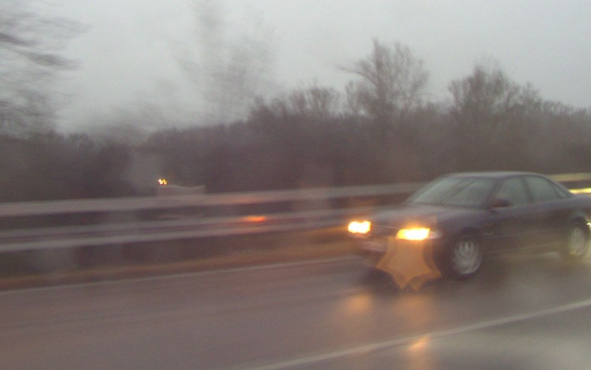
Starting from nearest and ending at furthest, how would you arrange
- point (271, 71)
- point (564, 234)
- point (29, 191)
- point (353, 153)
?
point (564, 234) → point (29, 191) → point (353, 153) → point (271, 71)

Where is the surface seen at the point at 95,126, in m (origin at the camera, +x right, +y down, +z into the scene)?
(-4.99, -1.39, 13.72)

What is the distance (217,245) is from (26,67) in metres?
7.05

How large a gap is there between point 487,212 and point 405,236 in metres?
1.13

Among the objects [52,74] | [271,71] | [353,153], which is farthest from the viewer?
[271,71]

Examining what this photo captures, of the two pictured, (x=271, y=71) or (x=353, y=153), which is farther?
(x=271, y=71)

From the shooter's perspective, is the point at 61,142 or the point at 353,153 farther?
the point at 353,153

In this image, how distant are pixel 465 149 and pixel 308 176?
8.13m

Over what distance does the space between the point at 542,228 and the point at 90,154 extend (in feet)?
33.9

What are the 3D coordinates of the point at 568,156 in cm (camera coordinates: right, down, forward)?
(1154, -120, 2536)

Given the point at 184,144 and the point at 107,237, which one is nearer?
the point at 107,237

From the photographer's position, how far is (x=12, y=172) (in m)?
12.2

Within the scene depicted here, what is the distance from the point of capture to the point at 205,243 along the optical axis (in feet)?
45.9

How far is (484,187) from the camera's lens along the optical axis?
9.80 m

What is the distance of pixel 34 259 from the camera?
11.3 meters

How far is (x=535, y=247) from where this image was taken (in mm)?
8556

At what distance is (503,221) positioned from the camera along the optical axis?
8.22 m

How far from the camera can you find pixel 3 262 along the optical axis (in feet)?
38.2

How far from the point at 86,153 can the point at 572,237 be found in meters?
10.1

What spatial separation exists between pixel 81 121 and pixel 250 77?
836 centimetres

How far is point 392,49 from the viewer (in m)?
71.7

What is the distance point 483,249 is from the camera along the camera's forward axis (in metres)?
7.98

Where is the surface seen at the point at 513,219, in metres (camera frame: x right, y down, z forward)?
(3.03, 0.45, 8.32)
